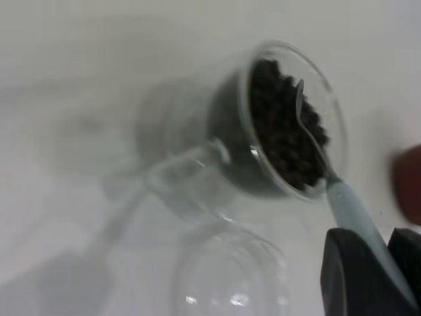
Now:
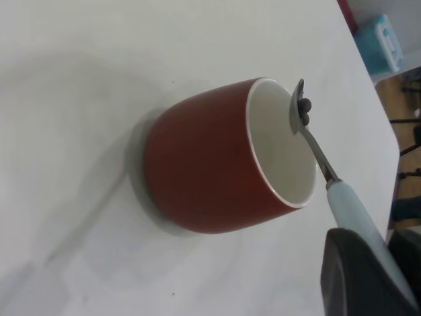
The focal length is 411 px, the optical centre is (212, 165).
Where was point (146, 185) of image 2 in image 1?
[395, 191]
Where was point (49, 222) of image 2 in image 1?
[359, 189]
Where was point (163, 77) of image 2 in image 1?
[404, 133]
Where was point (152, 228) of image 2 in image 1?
[397, 217]
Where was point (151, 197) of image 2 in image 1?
[397, 199]
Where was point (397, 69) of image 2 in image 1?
out of view
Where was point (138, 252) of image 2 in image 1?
[391, 227]
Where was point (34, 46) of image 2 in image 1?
[357, 99]
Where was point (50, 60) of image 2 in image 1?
[362, 108]
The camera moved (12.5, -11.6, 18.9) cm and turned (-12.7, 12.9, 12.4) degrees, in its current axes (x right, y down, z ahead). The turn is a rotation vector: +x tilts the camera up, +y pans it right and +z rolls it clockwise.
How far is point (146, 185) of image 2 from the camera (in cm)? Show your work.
Same point in image 1: (395, 191)
Lens distortion: small
With the camera's turn undone = (395, 191) rotated by (12.7, -12.9, -12.4) degrees = (287, 73)
Parallax in x = 287 - 146 = 141 px
Pixels from centre = 287 - 212 = 75 px
Depth = (focal length * move right - pixels from centre * move ahead) / parallax = (411 * 12.5 - 75 * 18.9) / 141 = (5137.5 - 1417.5) / 141 = 3720 / 141 = 26.4 cm
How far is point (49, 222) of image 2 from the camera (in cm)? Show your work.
Same point in image 1: (359, 189)
Lens distortion: small
With the camera's turn undone = (359, 189) rotated by (12.7, -12.9, -12.4) degrees = (255, 77)
Parallax in x = 255 - 49 = 206 px
Pixels from centre = 255 - 212 = 43 px
Depth = (focal length * move right - pixels from centre * move ahead) / parallax = (411 * 12.5 - 43 * 18.9) / 206 = (5137.5 - 812.7) / 206 = 4324.8 / 206 = 21.0 cm
